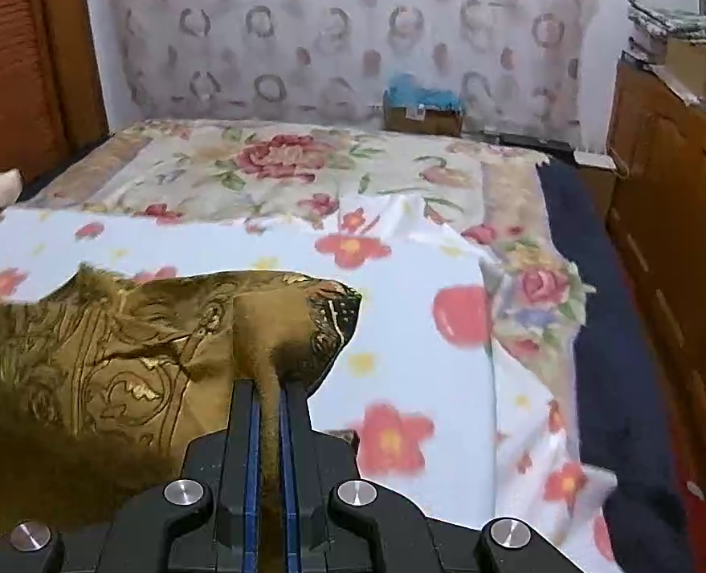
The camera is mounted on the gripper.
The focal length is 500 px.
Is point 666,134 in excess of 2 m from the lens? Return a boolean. false
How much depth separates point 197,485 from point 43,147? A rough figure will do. Along the depth axis, point 43,147 lies beyond point 197,485 by 1.2 m.
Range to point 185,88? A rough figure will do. Point 185,88 is at a depth of 2.1 m.
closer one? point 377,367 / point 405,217 Of point 377,367 and point 405,217, the lower depth value goes to point 377,367.
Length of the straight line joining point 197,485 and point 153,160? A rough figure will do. The real-world distance between point 197,485 and point 153,160 is approximately 1.3 m.
